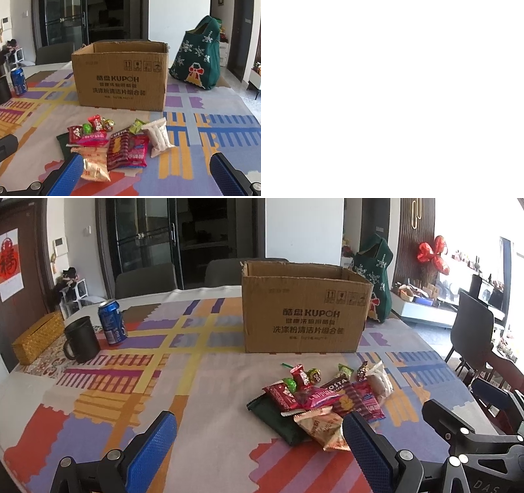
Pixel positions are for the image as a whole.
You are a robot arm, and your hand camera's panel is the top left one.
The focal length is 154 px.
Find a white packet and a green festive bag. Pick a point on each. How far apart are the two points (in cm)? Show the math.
White packet: pixel (159, 136), depth: about 26.7 cm
Green festive bag: pixel (199, 58), depth: about 46.0 cm
Offset in the image plane: about 25.8 cm
Depth offset = 46.0 - 26.7 = 19.3 cm
Distance = sqrt(offset in the image plane^2 + depth offset^2) = sqrt(25.8^2 + 19.3^2) = 32.2 cm
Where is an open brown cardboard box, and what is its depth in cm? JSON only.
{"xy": [121, 77], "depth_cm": 34.3}
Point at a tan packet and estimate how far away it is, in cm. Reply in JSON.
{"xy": [95, 165], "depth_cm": 20.8}
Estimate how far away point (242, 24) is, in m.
2.650
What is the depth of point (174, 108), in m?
0.404
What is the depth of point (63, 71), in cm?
68.4
